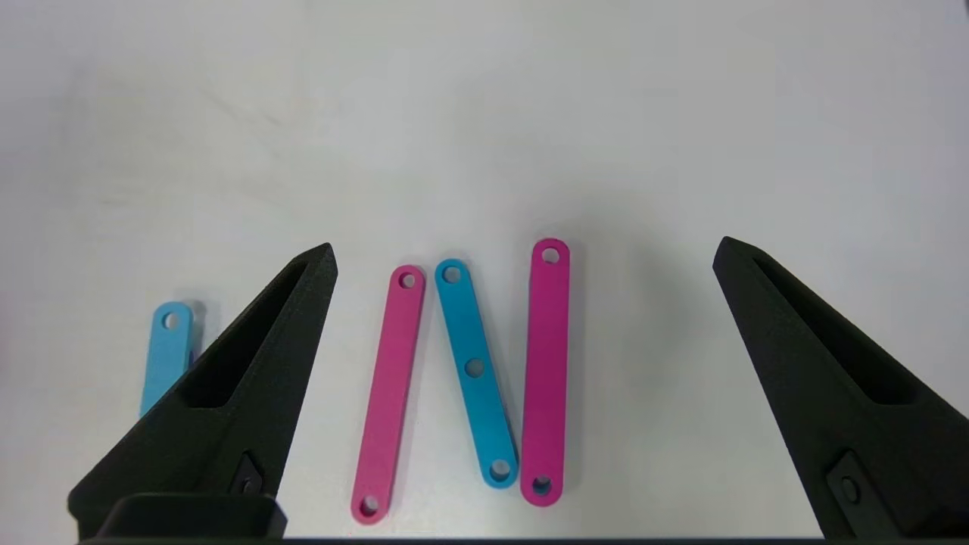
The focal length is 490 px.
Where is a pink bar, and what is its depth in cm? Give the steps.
Location: (405, 297)
Endpoints: (370, 391), (406, 398)
Size in the image = √((406 − 370)² + (398 − 391)²) = 37 px
Actual size ≈ 1.9 cm
Depth = focal length × actual size / size in the image = 490 × 1.9 / 37 = 25.2 cm
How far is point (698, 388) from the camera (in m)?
0.247
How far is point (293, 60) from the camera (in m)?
0.309
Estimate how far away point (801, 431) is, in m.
0.091
